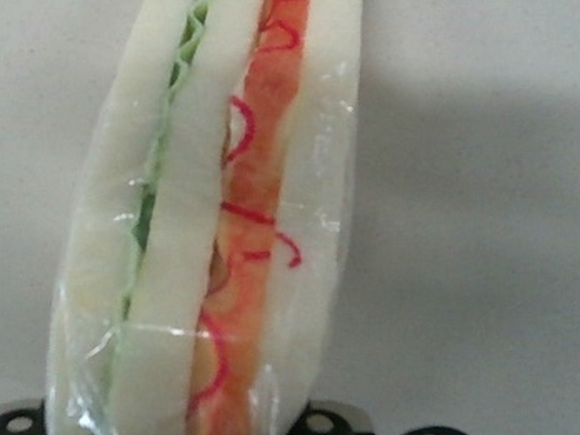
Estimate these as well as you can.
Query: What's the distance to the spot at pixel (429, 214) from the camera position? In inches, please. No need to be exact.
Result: 8
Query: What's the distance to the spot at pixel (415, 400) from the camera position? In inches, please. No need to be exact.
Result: 8
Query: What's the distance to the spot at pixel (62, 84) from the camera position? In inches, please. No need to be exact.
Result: 7
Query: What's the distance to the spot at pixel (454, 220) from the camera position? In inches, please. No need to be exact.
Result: 8
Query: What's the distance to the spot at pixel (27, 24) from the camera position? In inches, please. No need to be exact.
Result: 7
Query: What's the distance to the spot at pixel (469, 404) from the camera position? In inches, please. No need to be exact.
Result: 8
